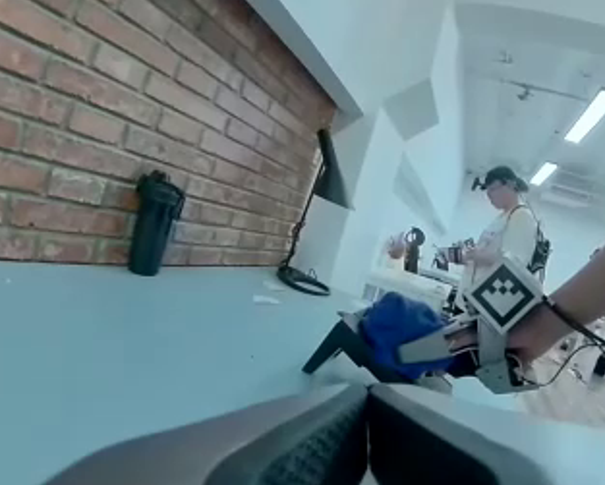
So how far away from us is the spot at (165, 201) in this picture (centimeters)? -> 59.3 centimeters
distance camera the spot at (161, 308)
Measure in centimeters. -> 49.6 centimeters
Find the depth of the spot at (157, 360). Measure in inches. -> 13.8 inches
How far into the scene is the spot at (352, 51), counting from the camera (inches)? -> 34.0 inches
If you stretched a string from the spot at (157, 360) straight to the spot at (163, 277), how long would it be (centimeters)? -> 32.4 centimeters
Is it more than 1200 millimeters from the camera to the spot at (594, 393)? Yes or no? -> yes
